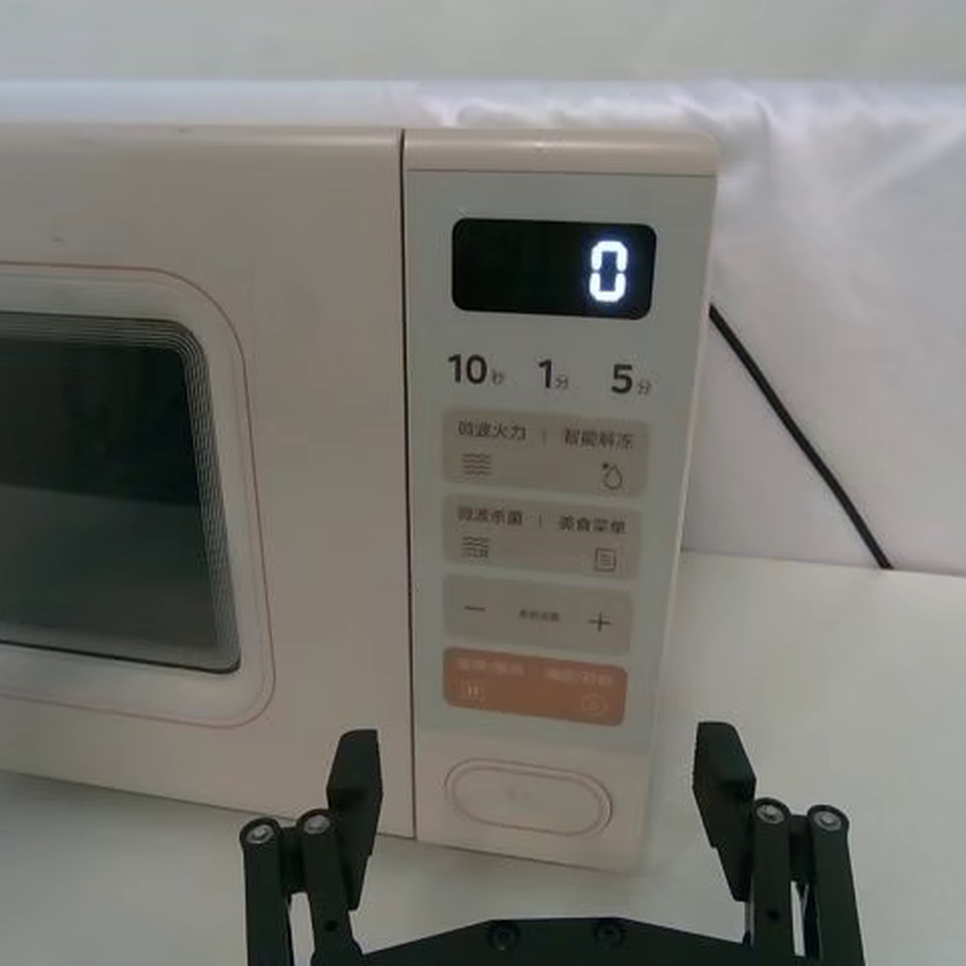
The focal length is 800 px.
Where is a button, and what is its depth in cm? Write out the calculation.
Pixel: (528, 799)
Edges: (445, 787), (610, 808)
Apparent span = √((610 - 445)² + (808 - 787)²) = 166 px
Real span ≈ 5.6 cm
Distance from the camera = focal length · real span / apparent span = 800 · 5.6 / 166 = 27.0 cm
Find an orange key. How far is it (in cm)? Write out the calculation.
Pixel: (540, 691)
Edges: (443, 675), (625, 697)
Apparent span = √((625 - 443)² + (697 - 675)²) = 183 px
Real span ≈ 5.8 cm
Distance from the camera = focal length · real span / apparent span = 800 · 5.8 / 183 = 25.4 cm
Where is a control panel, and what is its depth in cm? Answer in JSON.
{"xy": [548, 484], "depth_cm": 22.3}
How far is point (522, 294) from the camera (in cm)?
20.5
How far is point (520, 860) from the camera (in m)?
0.298
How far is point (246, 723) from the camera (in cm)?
28.0
